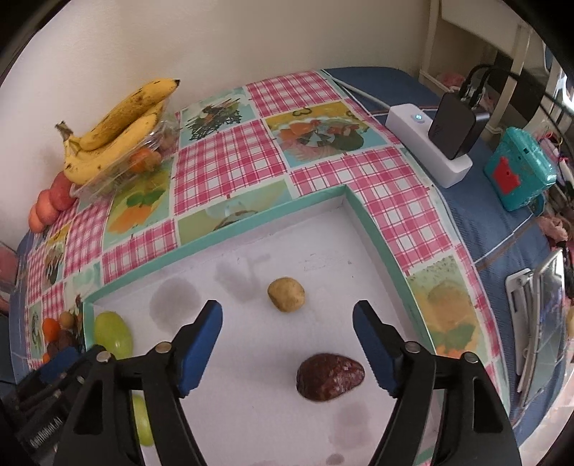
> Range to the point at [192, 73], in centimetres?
~25.7 centimetres
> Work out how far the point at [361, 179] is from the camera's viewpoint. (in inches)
~7.6 inches
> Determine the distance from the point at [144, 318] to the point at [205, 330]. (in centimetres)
~13.7 centimetres
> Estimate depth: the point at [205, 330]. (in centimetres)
~8.5 centimetres
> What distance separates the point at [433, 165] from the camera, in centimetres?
~18.7 centimetres
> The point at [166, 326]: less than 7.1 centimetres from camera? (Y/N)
N
